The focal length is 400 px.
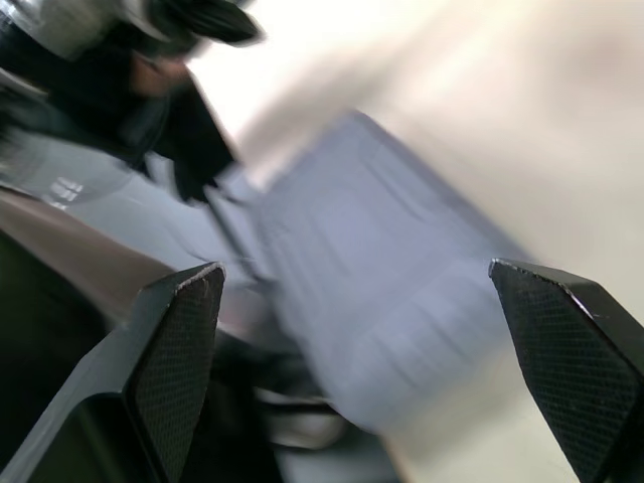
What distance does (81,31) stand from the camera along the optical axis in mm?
259

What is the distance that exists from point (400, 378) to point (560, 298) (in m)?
0.13

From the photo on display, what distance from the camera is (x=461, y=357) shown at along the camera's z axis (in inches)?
7.00

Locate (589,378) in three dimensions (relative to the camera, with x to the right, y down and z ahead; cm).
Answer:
(4.4, 2.3, 6.5)

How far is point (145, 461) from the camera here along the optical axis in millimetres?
61

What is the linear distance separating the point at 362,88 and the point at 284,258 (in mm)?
185

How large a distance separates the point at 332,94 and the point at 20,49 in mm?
248

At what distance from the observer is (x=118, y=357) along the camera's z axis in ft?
0.20

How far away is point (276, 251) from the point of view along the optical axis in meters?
0.29

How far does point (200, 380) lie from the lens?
80 millimetres

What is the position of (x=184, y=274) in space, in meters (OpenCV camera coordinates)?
(-0.030, 0.007, 0.085)

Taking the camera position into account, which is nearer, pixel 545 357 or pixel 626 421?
pixel 626 421

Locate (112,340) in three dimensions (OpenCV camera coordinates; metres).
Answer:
(-0.035, 0.016, 0.064)

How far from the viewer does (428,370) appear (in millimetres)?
187

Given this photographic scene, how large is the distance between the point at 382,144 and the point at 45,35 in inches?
9.25

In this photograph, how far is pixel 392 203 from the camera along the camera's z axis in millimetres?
247

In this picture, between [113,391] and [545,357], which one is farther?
[545,357]

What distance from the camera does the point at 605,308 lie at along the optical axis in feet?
0.22
